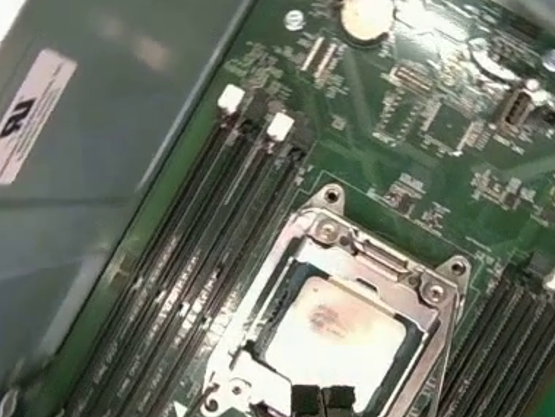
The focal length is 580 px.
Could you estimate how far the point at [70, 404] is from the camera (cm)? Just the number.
22.9

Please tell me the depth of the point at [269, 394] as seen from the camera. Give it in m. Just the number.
0.221

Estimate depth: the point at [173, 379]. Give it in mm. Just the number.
228

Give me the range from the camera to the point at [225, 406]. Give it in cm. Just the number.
22.7

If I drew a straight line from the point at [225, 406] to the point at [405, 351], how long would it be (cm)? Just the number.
7.2

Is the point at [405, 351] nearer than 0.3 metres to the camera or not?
yes

